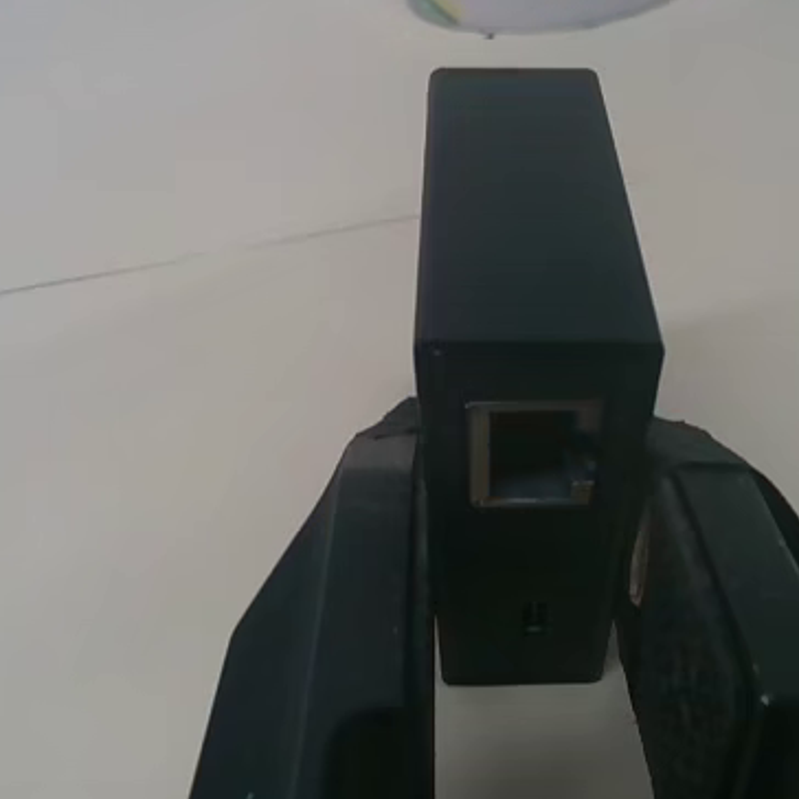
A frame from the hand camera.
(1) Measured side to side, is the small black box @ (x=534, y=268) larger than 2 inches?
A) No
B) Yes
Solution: A
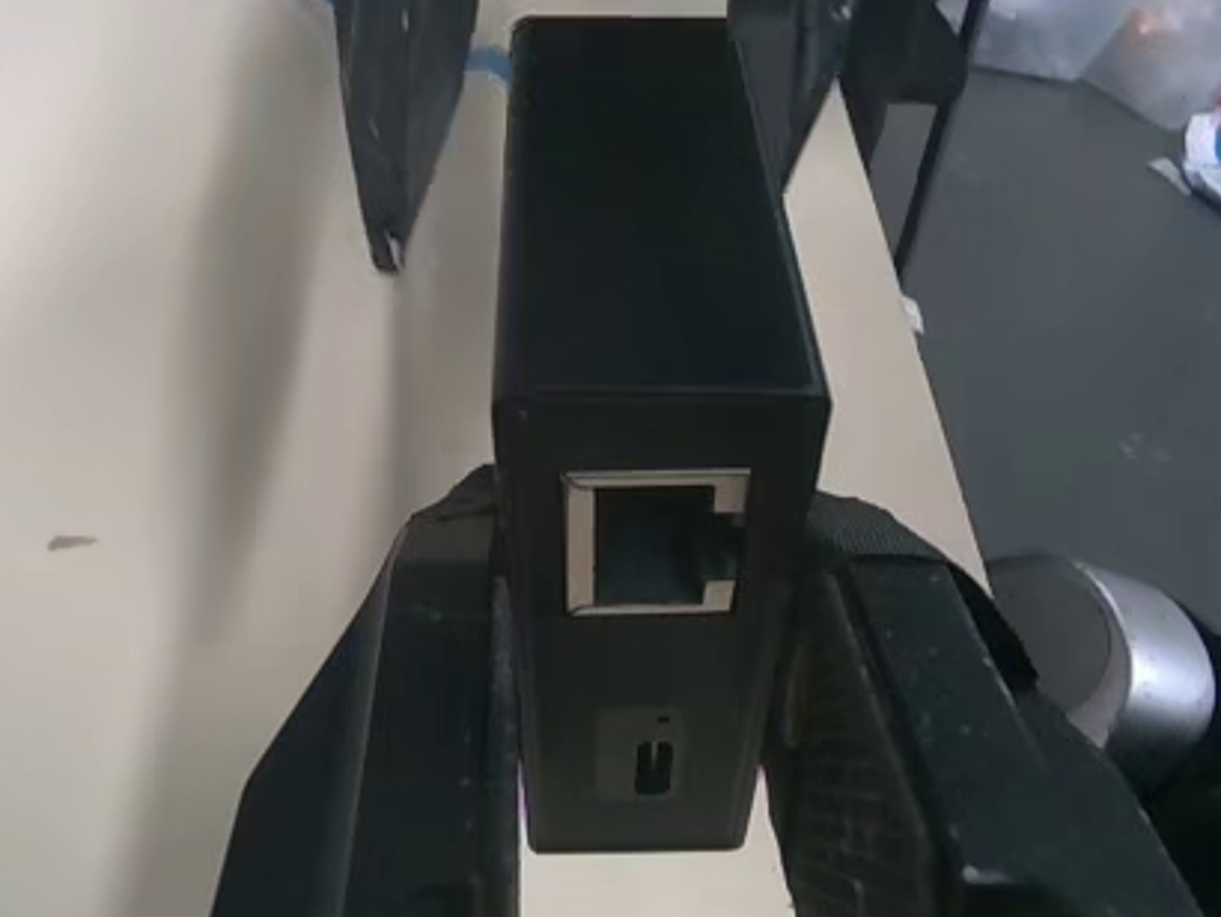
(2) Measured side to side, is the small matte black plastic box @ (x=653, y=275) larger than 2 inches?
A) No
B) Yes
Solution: A
